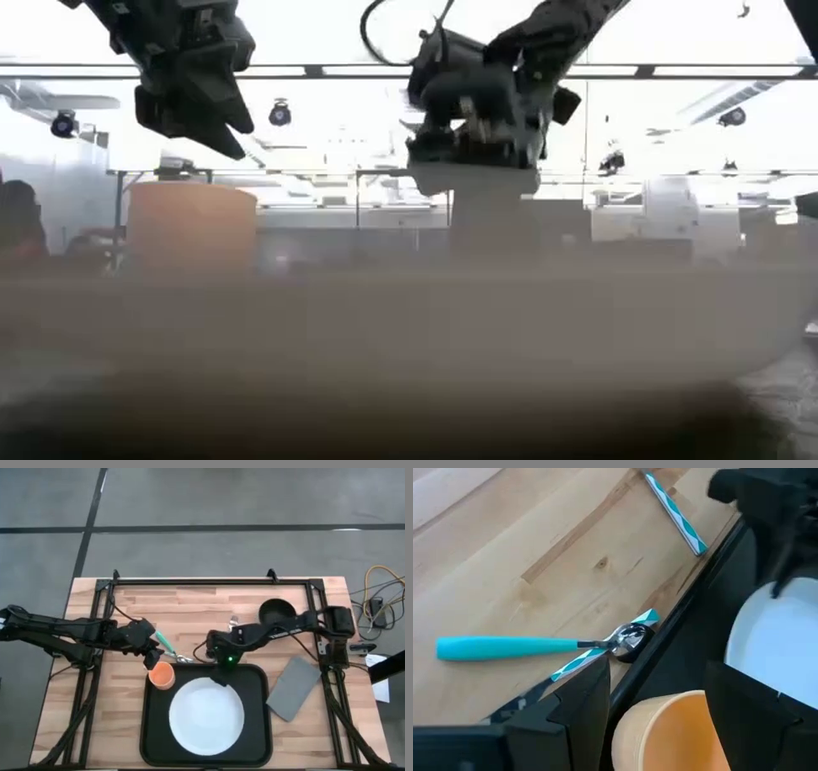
- the teal-handled spoon near (505, 646) forward distance from tips along the gripper's axis: 11.1 cm
- the cup near (669, 733) forward separation from fingertips along the gripper's axis: 9.6 cm
- gripper-frame up/down to the cup near (669, 733): down: 11.9 cm
